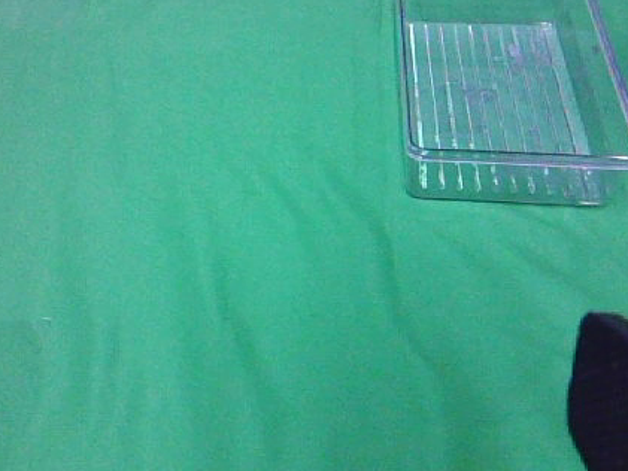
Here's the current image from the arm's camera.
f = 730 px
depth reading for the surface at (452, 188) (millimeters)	459
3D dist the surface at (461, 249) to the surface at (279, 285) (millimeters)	109
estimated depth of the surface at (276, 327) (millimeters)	403
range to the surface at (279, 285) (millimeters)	418
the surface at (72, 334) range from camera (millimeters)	394
